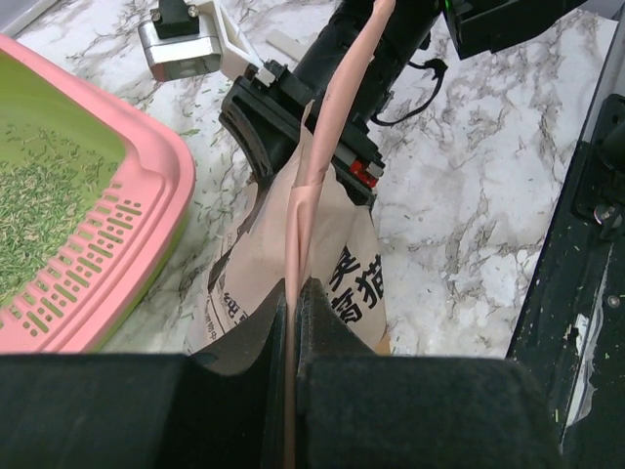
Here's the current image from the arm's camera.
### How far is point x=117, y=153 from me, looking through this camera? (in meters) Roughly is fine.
about 0.42 m

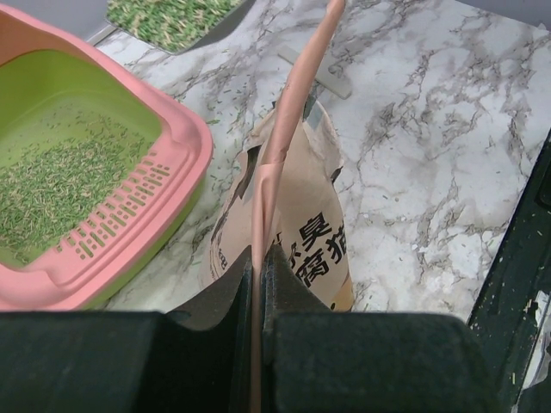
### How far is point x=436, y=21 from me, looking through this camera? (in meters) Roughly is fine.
about 0.59 m

